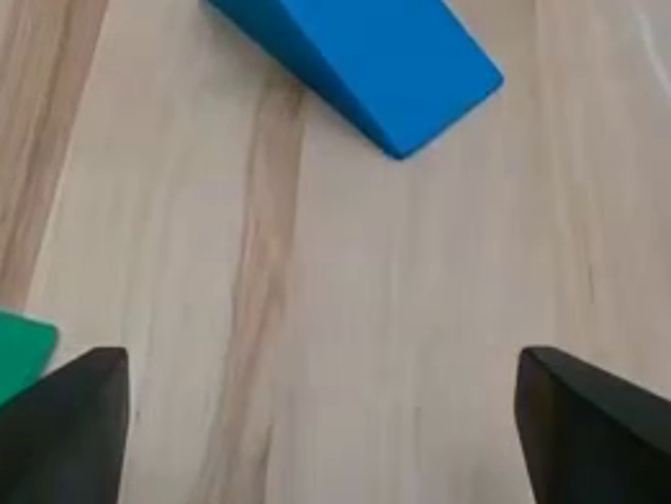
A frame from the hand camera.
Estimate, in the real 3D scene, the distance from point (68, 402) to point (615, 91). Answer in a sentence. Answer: A straight line from point (68, 402) to point (615, 91) would be 12.6 cm long.
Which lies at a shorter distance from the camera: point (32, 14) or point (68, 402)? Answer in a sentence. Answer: Comparing point (32, 14) and point (68, 402), the smaller distance from the camera belongs to point (68, 402).
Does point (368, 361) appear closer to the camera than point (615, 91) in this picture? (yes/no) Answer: Yes.
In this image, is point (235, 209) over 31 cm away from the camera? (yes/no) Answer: No.
